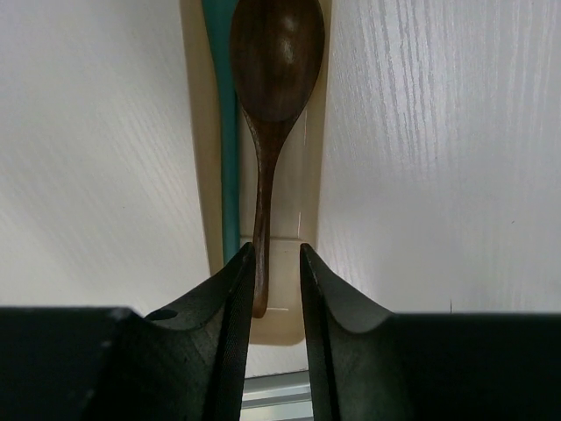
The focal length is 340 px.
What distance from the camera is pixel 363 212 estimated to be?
0.547ft

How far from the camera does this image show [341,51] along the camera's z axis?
0.131 metres

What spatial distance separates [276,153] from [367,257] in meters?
0.079

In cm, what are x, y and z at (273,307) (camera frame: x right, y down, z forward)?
(-0.4, 5.3, 18.6)

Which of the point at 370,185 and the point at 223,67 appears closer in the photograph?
the point at 223,67

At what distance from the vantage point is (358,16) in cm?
12.4

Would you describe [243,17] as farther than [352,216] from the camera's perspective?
No

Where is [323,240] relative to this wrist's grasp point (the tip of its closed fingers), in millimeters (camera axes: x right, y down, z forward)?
(24, -2, 27)

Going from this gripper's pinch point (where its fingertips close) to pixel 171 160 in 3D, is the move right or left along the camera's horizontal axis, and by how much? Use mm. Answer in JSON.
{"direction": "left", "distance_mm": 48}

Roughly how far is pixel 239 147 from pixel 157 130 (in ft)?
0.124

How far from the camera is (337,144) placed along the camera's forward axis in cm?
15.0

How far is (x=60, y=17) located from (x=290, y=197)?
115 mm

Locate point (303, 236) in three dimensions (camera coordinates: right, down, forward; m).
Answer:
(0.011, 0.013, 0.170)

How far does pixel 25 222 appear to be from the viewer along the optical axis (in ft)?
0.594

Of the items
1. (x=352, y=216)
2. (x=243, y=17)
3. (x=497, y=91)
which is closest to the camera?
(x=243, y=17)

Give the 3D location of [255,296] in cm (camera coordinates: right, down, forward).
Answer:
(-1.3, 4.4, 17.4)

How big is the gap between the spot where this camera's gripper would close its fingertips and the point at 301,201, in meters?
0.027

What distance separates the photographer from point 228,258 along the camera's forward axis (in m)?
0.176

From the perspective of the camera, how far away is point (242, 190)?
0.160 meters

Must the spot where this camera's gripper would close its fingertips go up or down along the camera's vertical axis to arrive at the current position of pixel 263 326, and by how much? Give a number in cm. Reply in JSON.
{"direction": "down", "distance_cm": 4.5}

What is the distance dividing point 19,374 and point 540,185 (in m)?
0.192

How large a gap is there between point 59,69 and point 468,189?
0.610 feet

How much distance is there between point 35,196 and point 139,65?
3.61 inches

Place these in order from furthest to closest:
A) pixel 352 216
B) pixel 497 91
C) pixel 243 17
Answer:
pixel 352 216 > pixel 497 91 > pixel 243 17

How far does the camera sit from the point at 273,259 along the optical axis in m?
0.174

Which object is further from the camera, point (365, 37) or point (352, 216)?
point (352, 216)

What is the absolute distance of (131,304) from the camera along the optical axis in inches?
8.27
